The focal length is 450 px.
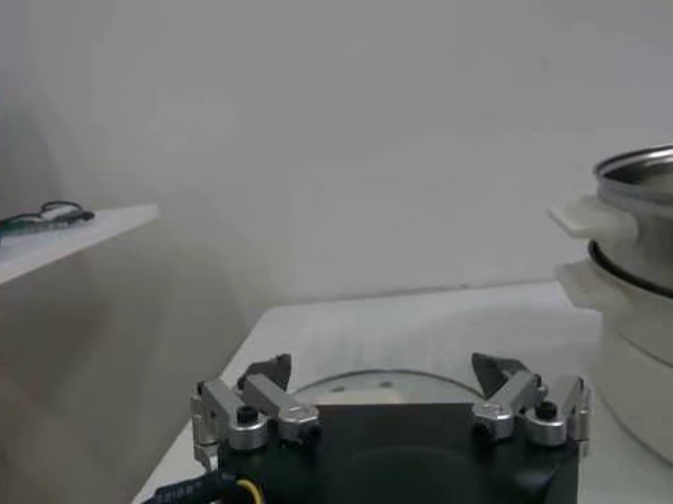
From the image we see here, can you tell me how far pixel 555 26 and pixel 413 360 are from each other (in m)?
0.485

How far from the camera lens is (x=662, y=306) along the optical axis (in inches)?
11.60

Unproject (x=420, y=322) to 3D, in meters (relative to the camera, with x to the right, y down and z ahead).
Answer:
(0.119, 0.100, 0.635)

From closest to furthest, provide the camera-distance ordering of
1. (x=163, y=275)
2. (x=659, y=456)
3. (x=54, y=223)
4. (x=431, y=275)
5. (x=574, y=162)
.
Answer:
(x=659, y=456), (x=54, y=223), (x=574, y=162), (x=431, y=275), (x=163, y=275)

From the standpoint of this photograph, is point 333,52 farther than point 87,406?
No

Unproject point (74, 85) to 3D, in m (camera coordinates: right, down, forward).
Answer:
(-0.410, -0.261, 0.725)

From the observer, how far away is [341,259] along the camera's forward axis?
0.745m

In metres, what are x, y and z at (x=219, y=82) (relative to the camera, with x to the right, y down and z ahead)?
(-0.175, -0.255, 0.688)

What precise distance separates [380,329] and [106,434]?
0.671 metres

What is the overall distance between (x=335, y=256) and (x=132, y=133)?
379 mm

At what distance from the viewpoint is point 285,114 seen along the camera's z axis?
68.7 cm

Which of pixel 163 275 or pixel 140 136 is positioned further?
pixel 163 275

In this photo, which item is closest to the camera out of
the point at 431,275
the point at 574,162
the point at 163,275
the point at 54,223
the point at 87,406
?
the point at 54,223

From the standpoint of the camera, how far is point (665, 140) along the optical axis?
614 mm

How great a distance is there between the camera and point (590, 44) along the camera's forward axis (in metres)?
0.593

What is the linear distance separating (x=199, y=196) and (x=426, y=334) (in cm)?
42.8

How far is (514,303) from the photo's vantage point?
2.117ft

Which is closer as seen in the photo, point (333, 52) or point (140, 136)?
point (333, 52)

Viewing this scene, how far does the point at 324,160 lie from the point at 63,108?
1.406 feet

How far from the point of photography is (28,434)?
3.189 ft

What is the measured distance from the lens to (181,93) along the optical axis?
70.3 centimetres

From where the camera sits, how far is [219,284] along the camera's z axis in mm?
794

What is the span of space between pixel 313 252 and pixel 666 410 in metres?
0.530
